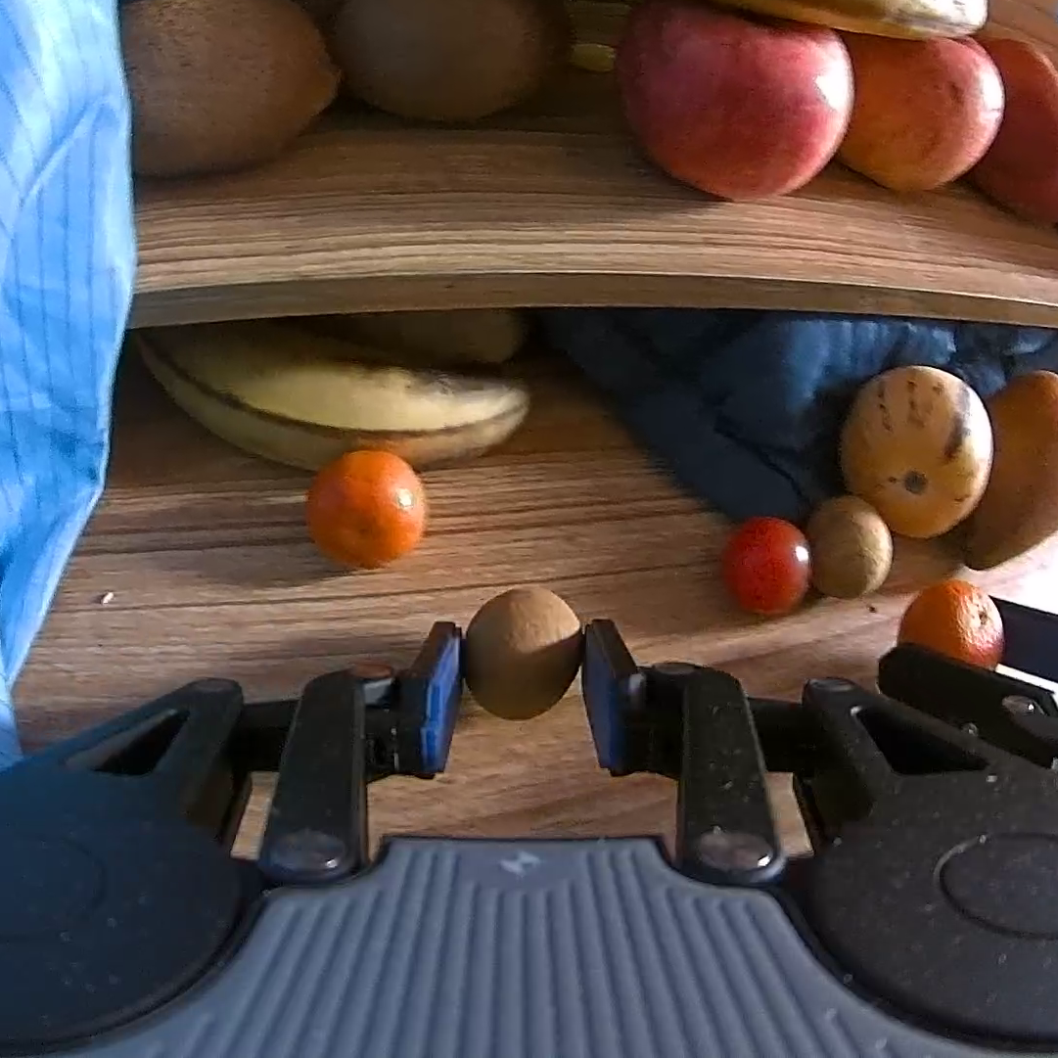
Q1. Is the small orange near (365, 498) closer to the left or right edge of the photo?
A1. Left

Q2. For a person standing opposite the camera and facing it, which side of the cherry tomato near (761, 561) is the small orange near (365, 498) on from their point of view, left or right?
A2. Right

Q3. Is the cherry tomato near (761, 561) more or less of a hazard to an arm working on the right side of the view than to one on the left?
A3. More

